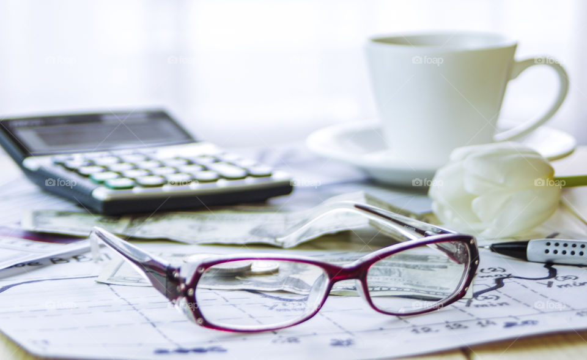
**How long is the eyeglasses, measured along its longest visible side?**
6.3 inches.

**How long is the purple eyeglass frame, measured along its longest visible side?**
6.1 inches.

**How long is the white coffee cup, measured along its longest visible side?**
4.4 inches.

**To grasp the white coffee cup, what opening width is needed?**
2.8 inches.

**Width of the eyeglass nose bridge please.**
0.6 inches.

